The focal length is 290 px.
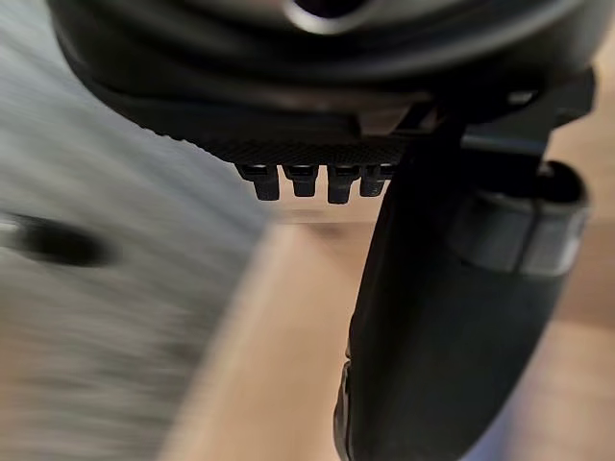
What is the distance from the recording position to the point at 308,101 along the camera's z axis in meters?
0.05

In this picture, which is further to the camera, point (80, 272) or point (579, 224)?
point (80, 272)

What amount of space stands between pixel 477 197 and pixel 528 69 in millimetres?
21

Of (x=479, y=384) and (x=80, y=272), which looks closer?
(x=479, y=384)

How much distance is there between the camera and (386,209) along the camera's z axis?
0.06 metres

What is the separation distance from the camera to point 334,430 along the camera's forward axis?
8.3 cm

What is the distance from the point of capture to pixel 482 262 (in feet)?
0.14

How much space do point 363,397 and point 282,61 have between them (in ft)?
0.22

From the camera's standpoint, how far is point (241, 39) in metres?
0.04

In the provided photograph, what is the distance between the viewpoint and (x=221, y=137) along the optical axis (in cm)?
6.1

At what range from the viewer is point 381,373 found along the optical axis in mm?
58

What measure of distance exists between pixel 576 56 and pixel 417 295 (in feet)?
0.14

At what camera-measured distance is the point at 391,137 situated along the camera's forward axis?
59 mm

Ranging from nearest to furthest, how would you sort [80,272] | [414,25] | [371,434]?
[414,25] → [371,434] → [80,272]

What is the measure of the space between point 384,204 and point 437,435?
0.05m

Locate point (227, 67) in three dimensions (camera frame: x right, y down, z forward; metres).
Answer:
(-0.014, -0.027, 0.044)

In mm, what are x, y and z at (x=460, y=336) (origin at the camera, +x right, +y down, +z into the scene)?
(24, 16, 50)

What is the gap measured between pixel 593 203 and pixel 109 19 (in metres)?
0.34

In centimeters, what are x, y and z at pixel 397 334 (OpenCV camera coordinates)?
(1.4, 1.7, 5.4)

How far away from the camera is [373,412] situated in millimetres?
61

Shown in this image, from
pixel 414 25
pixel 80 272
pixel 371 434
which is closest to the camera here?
pixel 414 25

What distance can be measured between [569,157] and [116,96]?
30.4cm

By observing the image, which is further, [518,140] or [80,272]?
[80,272]
